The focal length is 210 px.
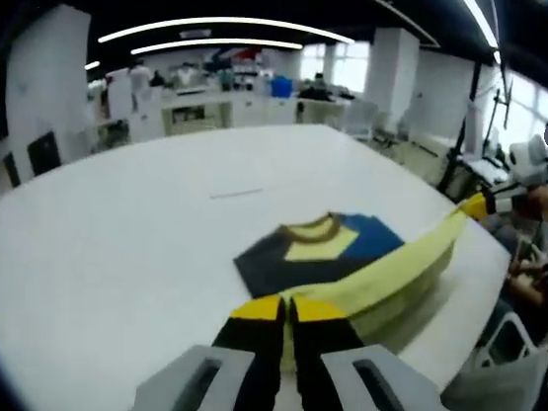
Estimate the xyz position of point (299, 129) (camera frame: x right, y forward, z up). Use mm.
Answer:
(131, 1045, 396)

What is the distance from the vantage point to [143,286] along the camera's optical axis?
278 mm

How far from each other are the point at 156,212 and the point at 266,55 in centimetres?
641.7

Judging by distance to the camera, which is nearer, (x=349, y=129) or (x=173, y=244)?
(x=173, y=244)

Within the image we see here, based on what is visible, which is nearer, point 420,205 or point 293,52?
point 420,205

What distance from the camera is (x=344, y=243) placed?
378mm

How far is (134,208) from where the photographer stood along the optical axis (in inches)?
17.24

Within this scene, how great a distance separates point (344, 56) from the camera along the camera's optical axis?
14.481ft

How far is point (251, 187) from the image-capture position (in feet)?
1.77

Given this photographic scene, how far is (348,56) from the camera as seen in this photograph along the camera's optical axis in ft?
14.15

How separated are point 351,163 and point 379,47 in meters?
4.50

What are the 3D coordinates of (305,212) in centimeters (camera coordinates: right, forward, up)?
(7.0, 46.0, -1.6)

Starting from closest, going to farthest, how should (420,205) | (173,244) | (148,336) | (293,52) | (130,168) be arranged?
(148,336), (173,244), (420,205), (130,168), (293,52)

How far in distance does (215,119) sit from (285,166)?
14.012ft

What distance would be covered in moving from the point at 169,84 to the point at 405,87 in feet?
18.75

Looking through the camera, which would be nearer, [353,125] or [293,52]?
[353,125]

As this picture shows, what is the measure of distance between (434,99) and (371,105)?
2.56 m

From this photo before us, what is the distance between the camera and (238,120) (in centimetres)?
219.6

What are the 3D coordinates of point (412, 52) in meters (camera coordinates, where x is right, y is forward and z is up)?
(2.820, 2.770, 3.219)

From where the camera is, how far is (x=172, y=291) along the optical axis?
278 mm

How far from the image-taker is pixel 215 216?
434 millimetres

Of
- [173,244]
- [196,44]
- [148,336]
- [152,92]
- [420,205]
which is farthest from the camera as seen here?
[196,44]

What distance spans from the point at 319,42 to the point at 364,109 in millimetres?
4437
